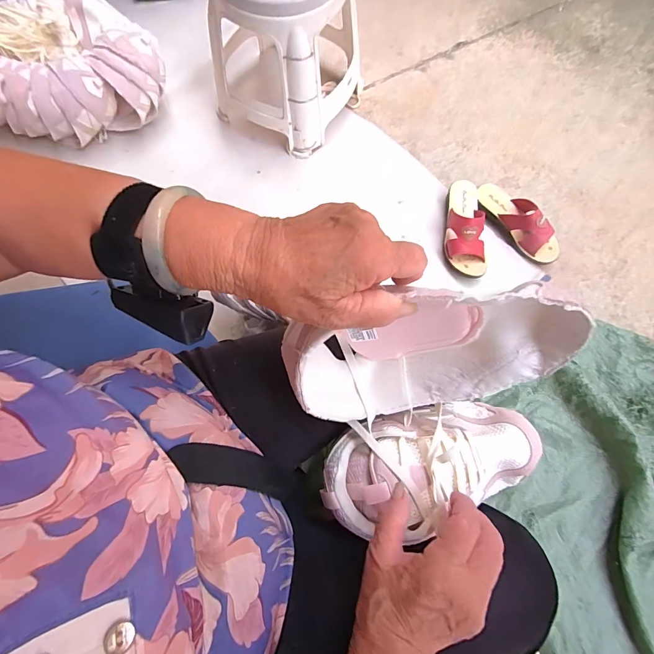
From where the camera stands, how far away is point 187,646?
200 millimetres

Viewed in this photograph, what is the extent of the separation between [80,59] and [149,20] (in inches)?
14.31

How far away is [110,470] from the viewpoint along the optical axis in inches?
7.66

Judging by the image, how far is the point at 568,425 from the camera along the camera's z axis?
743 mm

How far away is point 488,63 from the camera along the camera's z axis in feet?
3.29

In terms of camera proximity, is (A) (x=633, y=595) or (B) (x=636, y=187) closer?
(A) (x=633, y=595)

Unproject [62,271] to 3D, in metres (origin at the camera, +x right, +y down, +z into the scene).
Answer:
(-0.179, -0.037, 0.253)

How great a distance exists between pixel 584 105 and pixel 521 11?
351 mm

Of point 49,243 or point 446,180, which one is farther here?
point 446,180

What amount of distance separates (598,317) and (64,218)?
0.94 meters

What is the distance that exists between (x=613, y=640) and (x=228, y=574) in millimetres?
770

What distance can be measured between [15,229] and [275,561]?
306mm

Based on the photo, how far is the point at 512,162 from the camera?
2.996 ft

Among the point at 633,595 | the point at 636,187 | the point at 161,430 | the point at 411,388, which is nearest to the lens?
the point at 161,430

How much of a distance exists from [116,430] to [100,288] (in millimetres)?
374

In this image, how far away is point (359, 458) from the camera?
35.8cm

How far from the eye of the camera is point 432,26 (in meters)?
1.03

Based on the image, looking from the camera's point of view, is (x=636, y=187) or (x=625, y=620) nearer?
(x=625, y=620)

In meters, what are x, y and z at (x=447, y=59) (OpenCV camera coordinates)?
(0.321, -0.716, 1.003)

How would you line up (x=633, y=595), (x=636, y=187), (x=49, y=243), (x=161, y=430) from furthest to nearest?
(x=636, y=187) > (x=633, y=595) > (x=161, y=430) > (x=49, y=243)

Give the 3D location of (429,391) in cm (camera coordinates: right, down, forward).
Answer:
(9.2, 5.8, 33.5)

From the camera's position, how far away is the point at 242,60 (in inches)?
37.69

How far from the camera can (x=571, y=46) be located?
40.10 inches
